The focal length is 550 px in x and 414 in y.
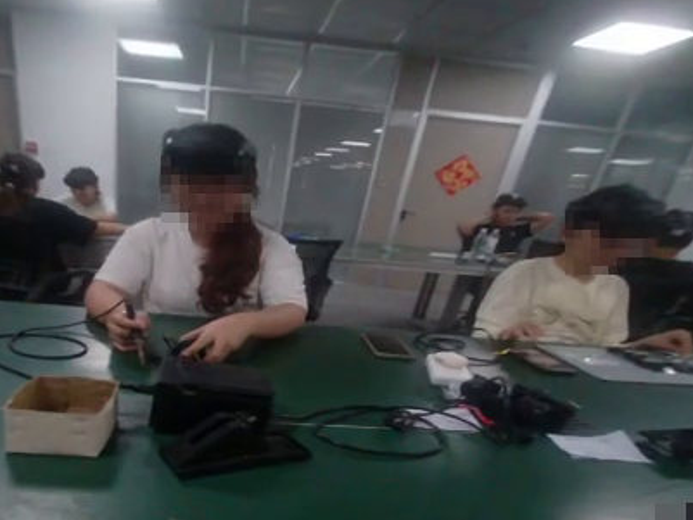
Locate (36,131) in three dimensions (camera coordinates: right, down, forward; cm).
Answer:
(-201.3, -108.1, 383.6)

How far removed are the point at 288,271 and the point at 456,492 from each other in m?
0.746

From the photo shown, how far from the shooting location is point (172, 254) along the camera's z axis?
3.750 feet

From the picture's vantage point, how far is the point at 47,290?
7.049 feet

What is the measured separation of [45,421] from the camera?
46.0 cm

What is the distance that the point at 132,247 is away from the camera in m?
1.133

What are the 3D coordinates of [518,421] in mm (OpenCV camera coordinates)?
(231, 277, 722)

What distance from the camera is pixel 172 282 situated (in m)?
1.122

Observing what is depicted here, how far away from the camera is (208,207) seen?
1.127 m

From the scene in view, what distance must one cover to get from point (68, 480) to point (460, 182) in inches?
200.05

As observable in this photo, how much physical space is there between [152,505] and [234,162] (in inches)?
34.63

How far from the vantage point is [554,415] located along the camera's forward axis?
0.742 metres

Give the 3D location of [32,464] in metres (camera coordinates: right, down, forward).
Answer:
(-0.306, 0.251, 0.452)

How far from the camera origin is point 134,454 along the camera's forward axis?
1.655 ft

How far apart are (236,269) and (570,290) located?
0.856m

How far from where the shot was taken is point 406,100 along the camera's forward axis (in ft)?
16.651
